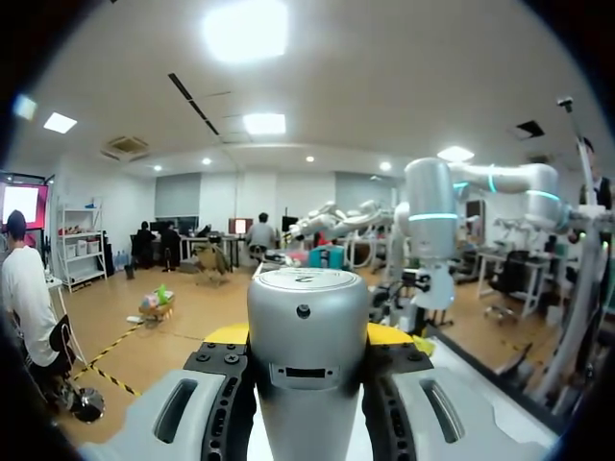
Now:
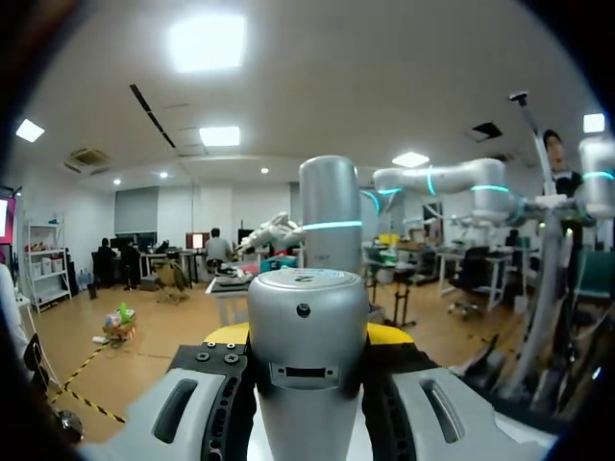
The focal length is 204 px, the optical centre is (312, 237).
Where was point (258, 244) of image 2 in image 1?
[310, 232]
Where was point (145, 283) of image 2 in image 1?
[185, 266]
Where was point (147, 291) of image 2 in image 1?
[186, 273]
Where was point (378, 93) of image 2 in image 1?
[424, 85]
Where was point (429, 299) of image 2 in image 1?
[467, 299]
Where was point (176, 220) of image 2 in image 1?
[219, 205]
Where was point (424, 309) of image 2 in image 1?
[461, 309]
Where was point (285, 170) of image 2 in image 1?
[331, 159]
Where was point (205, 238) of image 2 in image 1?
[248, 224]
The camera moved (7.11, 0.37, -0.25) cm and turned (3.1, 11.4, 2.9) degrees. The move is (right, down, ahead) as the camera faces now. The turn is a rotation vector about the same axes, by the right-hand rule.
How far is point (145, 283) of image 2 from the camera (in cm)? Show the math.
Match in image 1: (185, 266)
Lens distortion: too large to triangulate
Depth by eye ~ 318.6 cm
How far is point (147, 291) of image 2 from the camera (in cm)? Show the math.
Match in image 1: (186, 273)
Lens distortion: too large to triangulate
Depth by eye ~ 311.4 cm
